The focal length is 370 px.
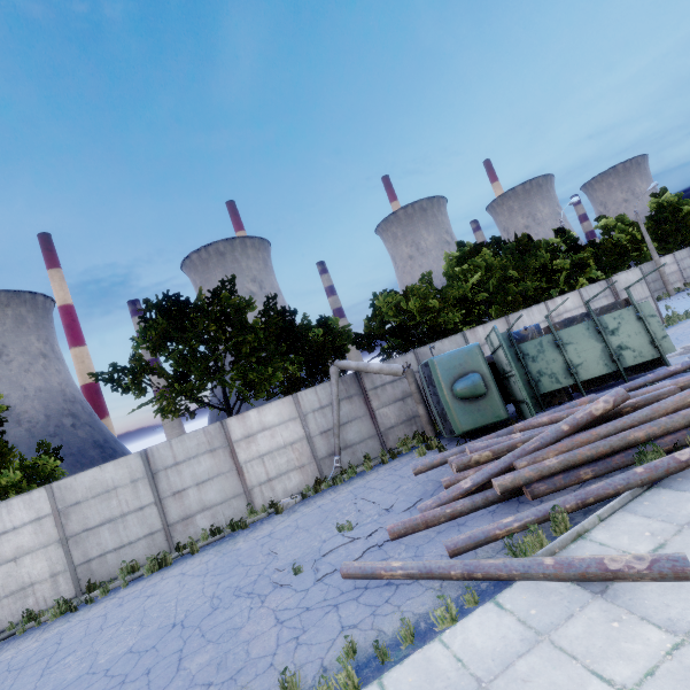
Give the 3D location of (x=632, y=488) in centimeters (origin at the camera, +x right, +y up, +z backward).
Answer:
(526, -264, -682)

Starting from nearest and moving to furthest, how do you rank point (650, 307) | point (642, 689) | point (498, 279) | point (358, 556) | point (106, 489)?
1. point (642, 689)
2. point (358, 556)
3. point (106, 489)
4. point (650, 307)
5. point (498, 279)

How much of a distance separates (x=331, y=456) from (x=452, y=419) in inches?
209

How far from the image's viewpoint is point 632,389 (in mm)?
11947

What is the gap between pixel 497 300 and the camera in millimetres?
19313

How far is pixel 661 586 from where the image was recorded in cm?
482

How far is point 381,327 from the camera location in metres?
20.5

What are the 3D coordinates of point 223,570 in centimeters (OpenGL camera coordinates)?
(-332, -613, -1000)

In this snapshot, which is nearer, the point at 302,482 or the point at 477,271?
the point at 302,482

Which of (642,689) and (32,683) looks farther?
(32,683)

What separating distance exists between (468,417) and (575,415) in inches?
160

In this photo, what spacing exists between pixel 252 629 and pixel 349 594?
195 centimetres

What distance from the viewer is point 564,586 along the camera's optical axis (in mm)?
5370

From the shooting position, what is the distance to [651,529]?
19.3 ft

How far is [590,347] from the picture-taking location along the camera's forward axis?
44.9 ft

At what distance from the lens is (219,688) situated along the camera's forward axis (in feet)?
18.9

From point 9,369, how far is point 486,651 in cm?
9901

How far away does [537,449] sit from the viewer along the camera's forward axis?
8506 millimetres

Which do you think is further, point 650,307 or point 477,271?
point 477,271

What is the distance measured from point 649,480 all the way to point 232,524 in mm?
12209

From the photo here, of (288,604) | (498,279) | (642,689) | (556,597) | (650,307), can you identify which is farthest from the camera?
(498,279)

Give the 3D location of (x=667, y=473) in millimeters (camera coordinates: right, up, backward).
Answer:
(5902, -2360, -6812)

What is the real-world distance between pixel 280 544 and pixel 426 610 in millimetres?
5354
